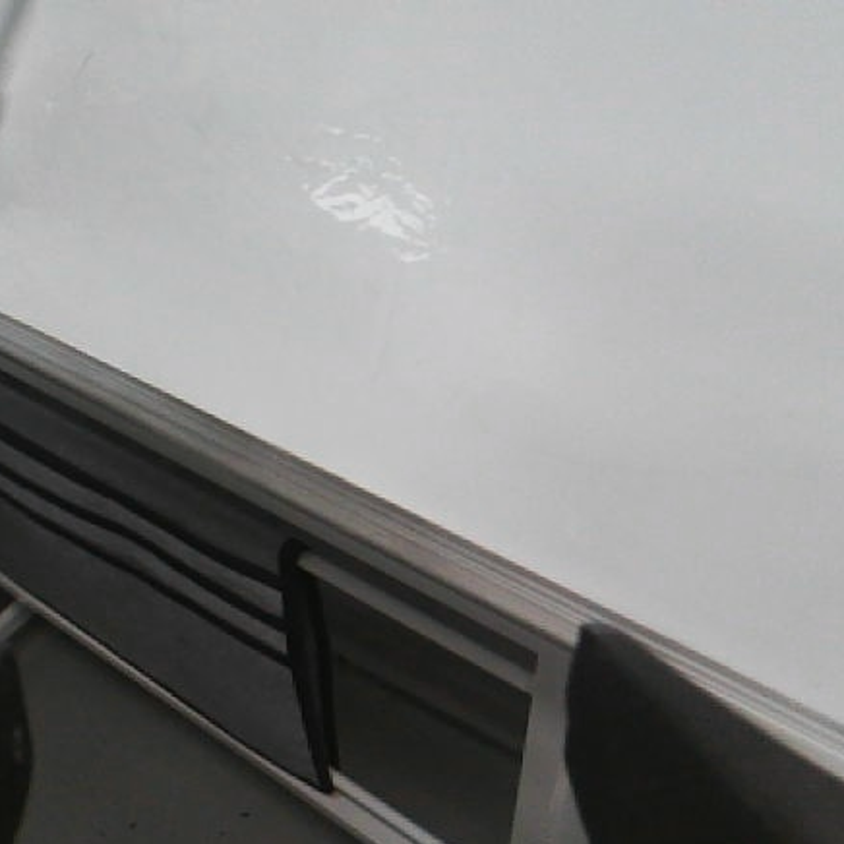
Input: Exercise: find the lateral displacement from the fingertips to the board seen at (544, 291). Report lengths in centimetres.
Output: 8.5 centimetres to the right, more or less.
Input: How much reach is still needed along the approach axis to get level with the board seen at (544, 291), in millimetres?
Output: Still 218 millimetres.
